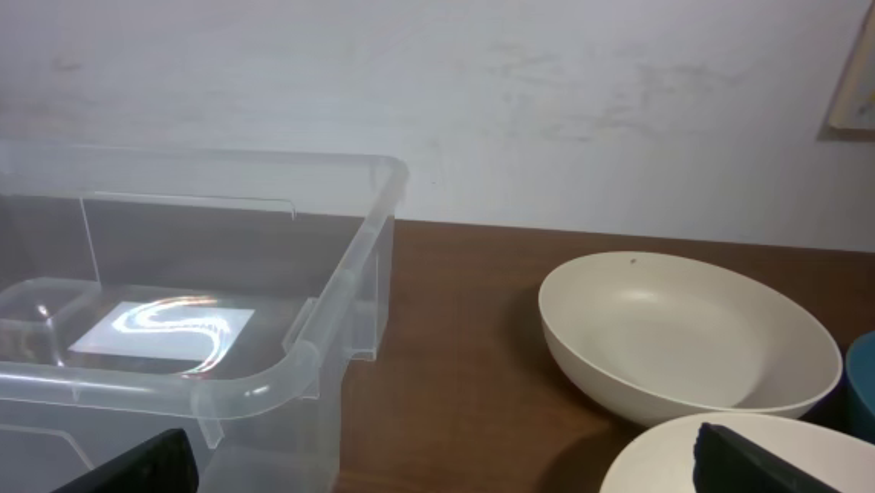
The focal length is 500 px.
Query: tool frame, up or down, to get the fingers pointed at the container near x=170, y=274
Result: down
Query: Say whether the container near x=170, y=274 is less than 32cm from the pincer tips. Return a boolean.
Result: false
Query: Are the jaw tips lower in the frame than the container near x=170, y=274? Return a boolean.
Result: true
